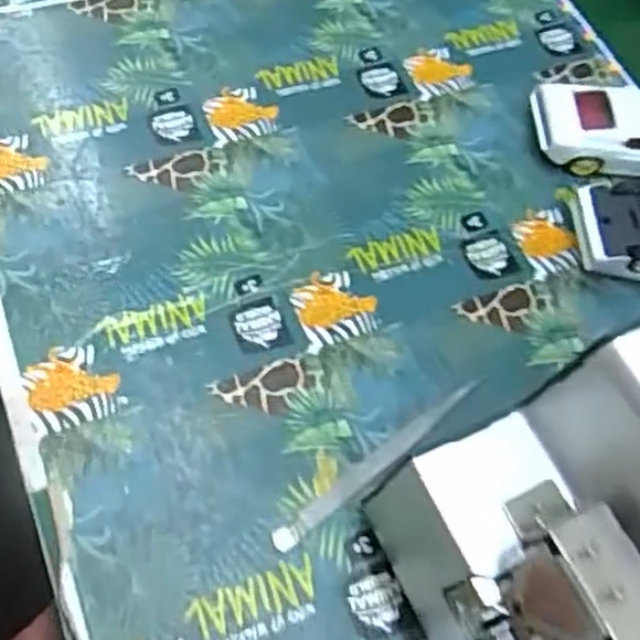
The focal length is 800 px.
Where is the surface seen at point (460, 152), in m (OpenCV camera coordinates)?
(0.088, -0.107, 0.507)

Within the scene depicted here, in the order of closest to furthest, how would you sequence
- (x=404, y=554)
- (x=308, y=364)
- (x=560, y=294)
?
1. (x=404, y=554)
2. (x=308, y=364)
3. (x=560, y=294)

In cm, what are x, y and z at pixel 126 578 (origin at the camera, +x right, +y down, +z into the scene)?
(-8.6, 11.2, 35.7)

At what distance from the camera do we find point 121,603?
0.352 meters

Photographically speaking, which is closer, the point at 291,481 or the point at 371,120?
the point at 291,481

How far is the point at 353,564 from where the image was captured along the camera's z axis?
0.383 m

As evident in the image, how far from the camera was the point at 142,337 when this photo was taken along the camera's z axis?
408mm

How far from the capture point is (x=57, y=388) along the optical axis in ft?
1.267

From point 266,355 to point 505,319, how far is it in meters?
0.139

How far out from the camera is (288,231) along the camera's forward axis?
0.455m

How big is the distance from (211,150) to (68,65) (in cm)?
11.2

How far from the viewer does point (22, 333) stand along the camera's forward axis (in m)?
0.396

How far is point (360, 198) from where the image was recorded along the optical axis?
47.7 cm

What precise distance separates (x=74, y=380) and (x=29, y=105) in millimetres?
181

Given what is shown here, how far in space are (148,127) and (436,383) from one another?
22.4 centimetres

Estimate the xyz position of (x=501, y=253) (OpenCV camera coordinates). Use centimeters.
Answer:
(10.4, -4.1, 47.9)

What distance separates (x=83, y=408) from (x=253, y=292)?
0.356ft

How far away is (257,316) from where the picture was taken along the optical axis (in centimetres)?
42.7

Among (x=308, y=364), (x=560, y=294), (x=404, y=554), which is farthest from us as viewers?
(x=560, y=294)

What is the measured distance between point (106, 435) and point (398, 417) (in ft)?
0.479

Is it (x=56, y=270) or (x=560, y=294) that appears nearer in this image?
(x=56, y=270)

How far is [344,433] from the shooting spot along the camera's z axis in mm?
410
